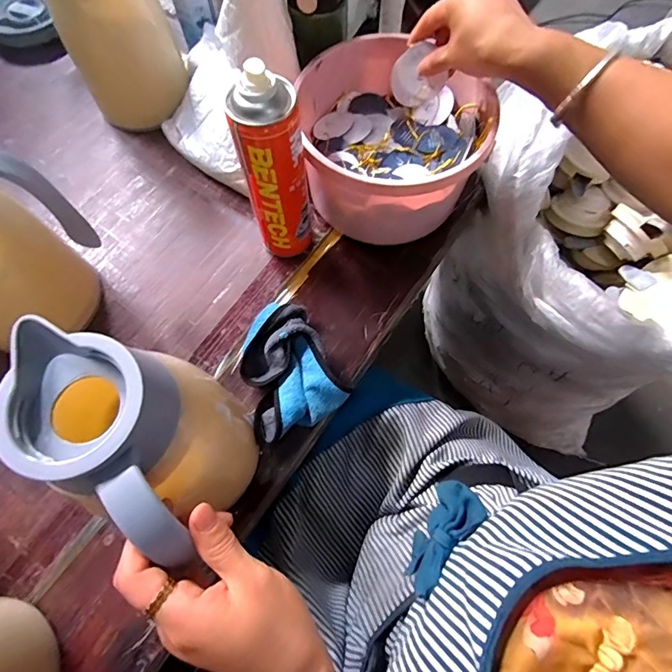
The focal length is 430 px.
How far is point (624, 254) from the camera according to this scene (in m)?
0.579

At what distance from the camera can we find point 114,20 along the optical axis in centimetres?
51.4

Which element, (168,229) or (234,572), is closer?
(234,572)

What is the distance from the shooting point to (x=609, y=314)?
0.458m

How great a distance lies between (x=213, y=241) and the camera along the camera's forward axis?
0.558 m

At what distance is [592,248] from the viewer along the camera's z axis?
61.5 cm

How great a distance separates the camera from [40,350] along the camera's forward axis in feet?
0.900

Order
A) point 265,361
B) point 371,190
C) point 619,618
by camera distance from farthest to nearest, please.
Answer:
point 265,361, point 371,190, point 619,618

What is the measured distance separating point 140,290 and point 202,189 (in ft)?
0.547

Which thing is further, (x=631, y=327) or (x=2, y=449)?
(x=631, y=327)

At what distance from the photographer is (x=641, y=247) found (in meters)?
0.554

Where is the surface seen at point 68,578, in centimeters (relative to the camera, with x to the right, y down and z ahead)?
(-26.5, 24.1, 42.7)

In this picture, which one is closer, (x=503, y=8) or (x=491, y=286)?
(x=503, y=8)

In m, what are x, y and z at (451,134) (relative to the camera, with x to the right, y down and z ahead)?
(0.140, -0.242, 0.518)

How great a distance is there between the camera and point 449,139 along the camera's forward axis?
516mm

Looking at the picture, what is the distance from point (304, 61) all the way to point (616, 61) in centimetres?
33.7

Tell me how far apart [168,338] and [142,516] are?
1.025 feet

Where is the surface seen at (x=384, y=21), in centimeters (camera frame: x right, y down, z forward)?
(9.1, -59.0, 80.6)

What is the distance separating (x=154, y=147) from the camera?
625 mm

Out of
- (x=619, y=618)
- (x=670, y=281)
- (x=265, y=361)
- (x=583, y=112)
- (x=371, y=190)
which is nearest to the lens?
(x=619, y=618)

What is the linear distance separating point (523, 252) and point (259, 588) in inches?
17.90

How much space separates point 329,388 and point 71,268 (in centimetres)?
32.5

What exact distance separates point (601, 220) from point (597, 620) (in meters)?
0.543
